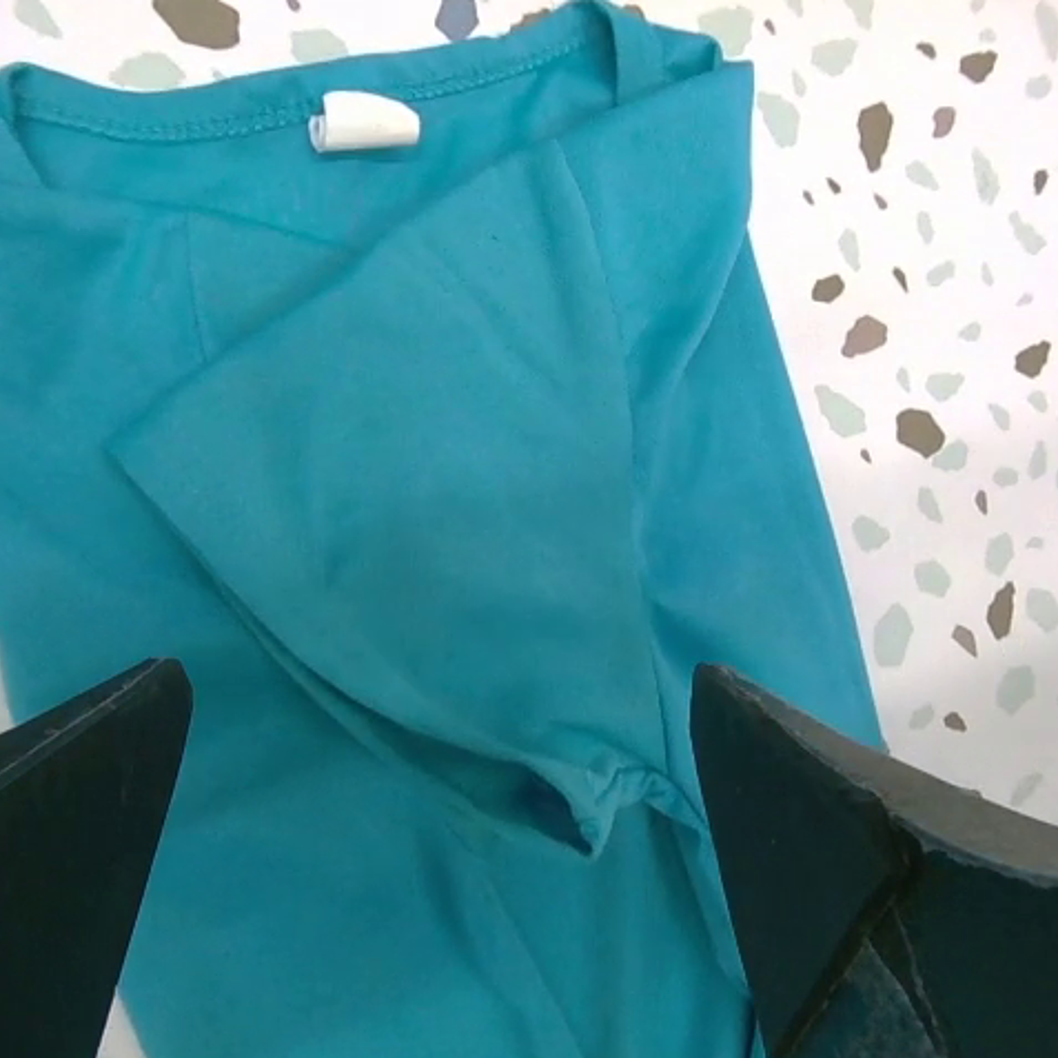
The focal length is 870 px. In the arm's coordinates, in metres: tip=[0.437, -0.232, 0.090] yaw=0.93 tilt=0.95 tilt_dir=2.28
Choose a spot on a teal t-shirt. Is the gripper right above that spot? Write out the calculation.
Teal t-shirt: pixel (413, 442)
Going straight down, the gripper lands at: (363, 658)
Gap right in the picture ≈ 0.010 m
Gap up in the picture ≈ 0.054 m
Picture right, in the arm's axes = (cos(yaw), sin(yaw)) = (cos(0.93), sin(0.93)) = (0.598, 0.802)
Picture up, in the arm's axes = (-sin(yaw), cos(yaw)) = (-0.802, 0.598)
Move = gap right × picture right + gap up × picture up = 0.010 × (0.598, 0.802) + 0.054 × (-0.802, 0.598) = (-0.037, 0.040) m
New position = tip + move = (0.437, -0.232) + (-0.037, 0.040) = (0.400, -0.192) m
Distance to move = √((-0.037)² + 0.040²) = 0.054 m
Lined up (within 0.02 m)? 0.054 ≥ 0.02, so no
